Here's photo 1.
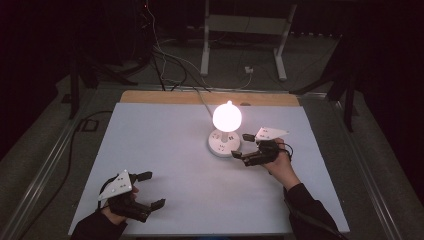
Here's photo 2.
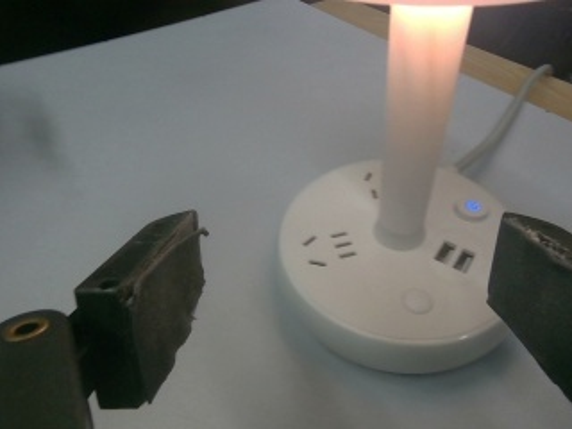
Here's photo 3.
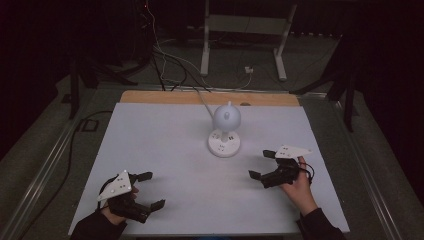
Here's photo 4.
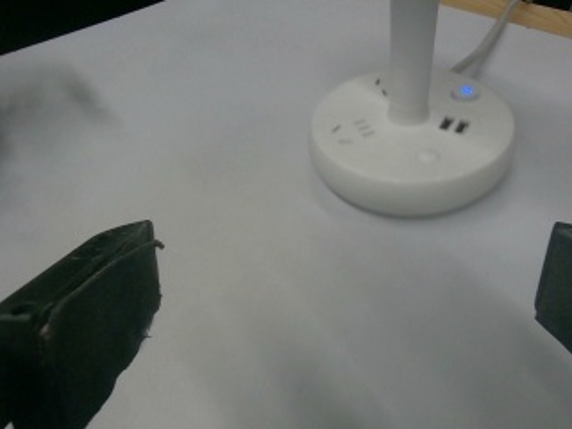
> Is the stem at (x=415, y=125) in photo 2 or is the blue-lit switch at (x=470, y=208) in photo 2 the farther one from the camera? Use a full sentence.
Depth comparison of the stem at (x=415, y=125) in photo 2 and the blue-lit switch at (x=470, y=208) in photo 2: the farther is the blue-lit switch.
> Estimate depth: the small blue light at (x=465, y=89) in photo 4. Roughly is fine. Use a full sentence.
The small blue light at (x=465, y=89) in photo 4 is at a depth of 23 cm.
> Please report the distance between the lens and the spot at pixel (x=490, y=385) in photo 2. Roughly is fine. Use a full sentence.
The spot at pixel (x=490, y=385) in photo 2 appears at a camera distance of 16 cm.
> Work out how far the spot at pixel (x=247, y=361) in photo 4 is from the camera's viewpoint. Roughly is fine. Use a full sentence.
The picture puts the spot at pixel (x=247, y=361) in photo 4 at a depth of 17 cm.
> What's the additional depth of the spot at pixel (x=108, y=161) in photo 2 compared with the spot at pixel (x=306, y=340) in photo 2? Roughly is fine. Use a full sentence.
The spot at pixel (x=108, y=161) in photo 2 is farther from the camera than the spot at pixel (x=306, y=340) in photo 2 by 11 cm.
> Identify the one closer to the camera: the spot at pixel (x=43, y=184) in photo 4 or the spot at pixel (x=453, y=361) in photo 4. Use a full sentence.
Out of the spot at pixel (x=43, y=184) in photo 4 and the spot at pixel (x=453, y=361) in photo 4, closest to the camera is the spot at pixel (x=453, y=361) in photo 4.
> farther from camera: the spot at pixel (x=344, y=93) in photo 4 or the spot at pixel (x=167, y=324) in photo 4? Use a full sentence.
Of the pair the spot at pixel (x=344, y=93) in photo 4 and the spot at pixel (x=167, y=324) in photo 4, the one farther out is the spot at pixel (x=344, y=93) in photo 4.
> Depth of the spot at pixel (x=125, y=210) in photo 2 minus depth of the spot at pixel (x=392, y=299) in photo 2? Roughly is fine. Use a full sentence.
Relative to the camera, the spot at pixel (x=125, y=210) in photo 2 is deeper than the spot at pixel (x=392, y=299) in photo 2 by 10 cm.
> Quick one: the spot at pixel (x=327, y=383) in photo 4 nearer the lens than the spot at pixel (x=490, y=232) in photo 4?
Yes
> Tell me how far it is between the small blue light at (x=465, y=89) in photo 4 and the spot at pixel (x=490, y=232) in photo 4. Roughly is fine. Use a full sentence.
The spot at pixel (x=490, y=232) in photo 4 lies at a distance from the small blue light at (x=465, y=89) in photo 4 of about 9 cm.
